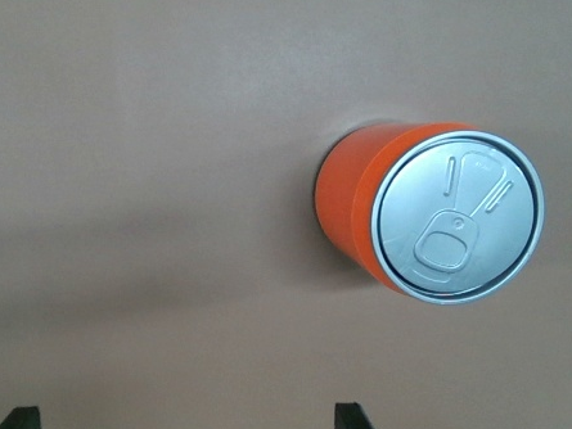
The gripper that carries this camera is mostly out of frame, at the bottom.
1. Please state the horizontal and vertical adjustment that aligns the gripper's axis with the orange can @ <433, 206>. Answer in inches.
The gripper should go 8.3 in right and 1.9 in up.
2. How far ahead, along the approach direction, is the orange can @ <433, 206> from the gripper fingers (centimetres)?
Roughly 30.2 cm ahead of the tips.
